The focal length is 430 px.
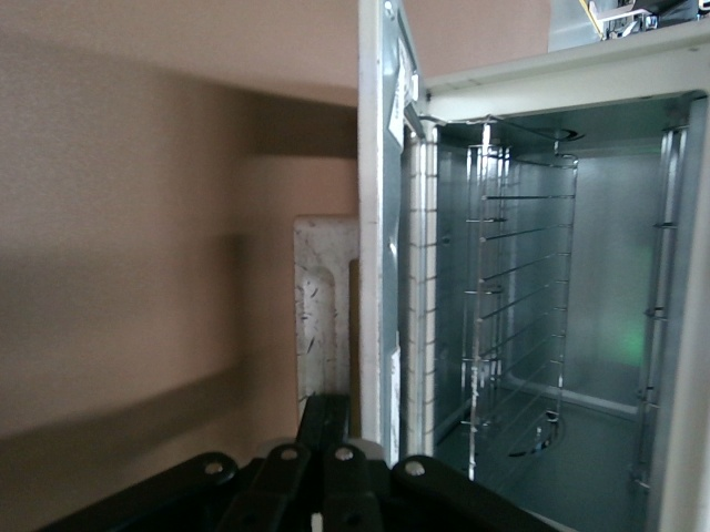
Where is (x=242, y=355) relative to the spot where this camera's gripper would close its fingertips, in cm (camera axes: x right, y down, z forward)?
(-5.4, -0.5, 7.8)

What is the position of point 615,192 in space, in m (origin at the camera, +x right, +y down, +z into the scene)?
(0.248, -0.073, 0.412)

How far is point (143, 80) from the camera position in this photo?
7.09 inches

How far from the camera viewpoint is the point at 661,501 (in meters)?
0.217

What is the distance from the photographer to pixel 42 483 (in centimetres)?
16.3

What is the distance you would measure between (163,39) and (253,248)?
105mm

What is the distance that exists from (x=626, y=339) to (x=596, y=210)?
0.133 meters

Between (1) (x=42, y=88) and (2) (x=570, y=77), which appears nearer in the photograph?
(1) (x=42, y=88)

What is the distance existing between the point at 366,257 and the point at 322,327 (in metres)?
0.037

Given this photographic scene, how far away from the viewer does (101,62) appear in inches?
6.58

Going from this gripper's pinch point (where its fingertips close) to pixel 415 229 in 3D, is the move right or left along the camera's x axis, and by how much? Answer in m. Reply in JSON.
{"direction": "right", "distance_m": 0.048}

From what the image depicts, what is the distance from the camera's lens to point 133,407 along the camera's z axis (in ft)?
0.615

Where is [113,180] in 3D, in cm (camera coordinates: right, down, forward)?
(-10.1, -3.6, 17.4)

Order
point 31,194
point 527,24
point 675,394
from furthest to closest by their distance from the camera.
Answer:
point 527,24 > point 675,394 > point 31,194

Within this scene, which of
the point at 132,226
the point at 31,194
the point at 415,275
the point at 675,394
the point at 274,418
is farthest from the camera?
the point at 415,275

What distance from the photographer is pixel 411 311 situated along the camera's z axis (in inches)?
11.90

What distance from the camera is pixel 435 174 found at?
0.945 feet

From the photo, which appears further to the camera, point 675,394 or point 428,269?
point 428,269

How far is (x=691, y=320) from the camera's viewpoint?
0.193 meters

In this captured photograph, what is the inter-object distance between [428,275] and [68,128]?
21.9cm

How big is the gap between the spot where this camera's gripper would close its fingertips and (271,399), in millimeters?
109

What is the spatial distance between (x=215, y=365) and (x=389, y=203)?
0.447 feet

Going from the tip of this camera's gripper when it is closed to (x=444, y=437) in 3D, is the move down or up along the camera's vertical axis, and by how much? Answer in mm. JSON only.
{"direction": "down", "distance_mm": 88}

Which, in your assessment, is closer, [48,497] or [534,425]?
[48,497]

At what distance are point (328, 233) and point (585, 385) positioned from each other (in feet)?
1.355

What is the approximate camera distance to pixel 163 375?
0.198m

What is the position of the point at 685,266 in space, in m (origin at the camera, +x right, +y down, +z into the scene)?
(0.148, 0.000, 0.192)
